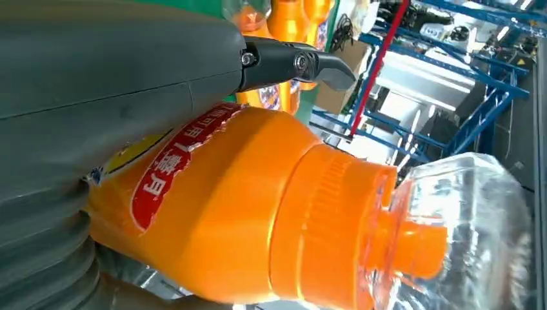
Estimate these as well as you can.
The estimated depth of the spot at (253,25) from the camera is 13 in.
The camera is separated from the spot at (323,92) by 40 in.
